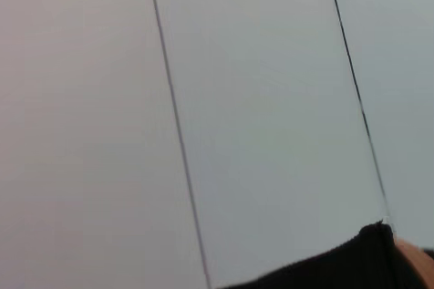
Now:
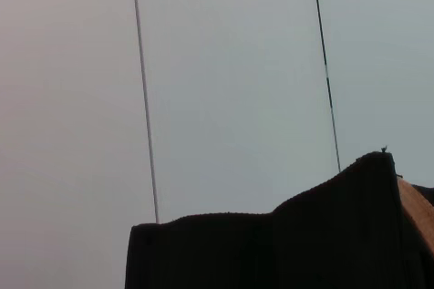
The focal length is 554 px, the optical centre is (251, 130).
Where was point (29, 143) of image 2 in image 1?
[71, 224]
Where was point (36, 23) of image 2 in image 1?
[70, 96]
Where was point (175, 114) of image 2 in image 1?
[217, 174]
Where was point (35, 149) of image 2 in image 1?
[77, 230]
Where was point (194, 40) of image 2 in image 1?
[228, 94]
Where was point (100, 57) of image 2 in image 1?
[136, 124]
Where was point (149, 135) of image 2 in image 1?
[192, 199]
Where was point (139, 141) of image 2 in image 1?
[183, 207]
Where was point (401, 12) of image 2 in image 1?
out of view
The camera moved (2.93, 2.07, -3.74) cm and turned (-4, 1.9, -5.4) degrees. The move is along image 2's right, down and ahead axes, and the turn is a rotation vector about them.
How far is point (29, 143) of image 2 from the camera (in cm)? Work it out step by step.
Same point in image 1: (71, 224)
Lens distortion: small
Corrected for the turn = (71, 224) rotated by (4, -1.9, 5.4) degrees = (46, 167)
Shift in y = 167 - 143 = 24 px
Pixels from centre = 167 - 130 = 37 px
Depth = (focal length · move down - pixels from centre · move ahead) / shift = (554 · 2.07 - 37 · (-3.74)) / 24 = (1146.78 - (-138.38)) / 24 = 1285.16 / 24 = 53.5 cm
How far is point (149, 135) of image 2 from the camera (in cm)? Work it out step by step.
Same point in image 1: (192, 199)
Lens distortion: small
Corrected for the turn = (192, 199) rotated by (4, -1.9, 5.4) degrees = (169, 154)
Shift in x = 169 - 149 = 20 px
Pixels from centre = 169 - 251 = -82 px
Depth = (focal length · move right - pixels from centre · move ahead) / shift = (554 · 2.93 - (-82) · (-3.74)) / 20 = (1623.22 - 306.68) / 20 = 1316.54 / 20 = 65.8 cm
